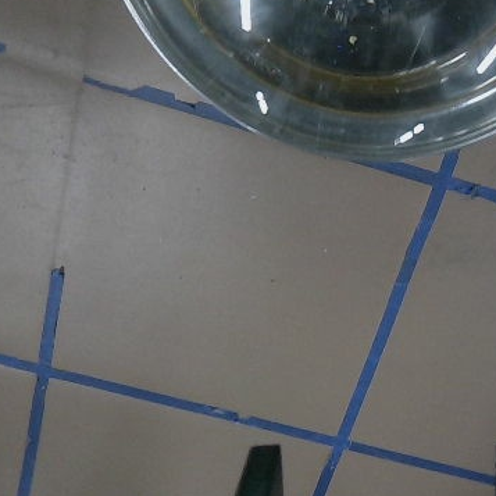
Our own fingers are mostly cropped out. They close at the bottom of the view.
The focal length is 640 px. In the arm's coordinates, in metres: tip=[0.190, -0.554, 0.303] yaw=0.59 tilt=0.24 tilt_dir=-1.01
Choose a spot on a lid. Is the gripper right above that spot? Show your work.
Lid: at (350, 67)
Where the gripper would land: (361, 186)
Gap right in the picture ≈ -0.007 m
Gap up in the picture ≈ 0.084 m
Picture right, in the arm's axes = (cos(yaw), sin(yaw)) = (cos(0.59), sin(0.59)) = (0.831, 0.556)
Picture up, in the arm's axes = (-sin(yaw), cos(yaw)) = (-0.556, 0.831)
Move = gap right × picture right + gap up × picture up = -0.007 × (0.831, 0.556) + 0.084 × (-0.556, 0.831) = (-0.053, 0.066) m
New position = tip + move = (0.190, -0.554) + (-0.053, 0.066) = (0.137, -0.488) m
Distance to move = √((-0.053)² + 0.066²) = 0.085 m
Lined up (within 0.02 m)? 0.085 ≥ 0.02, so no
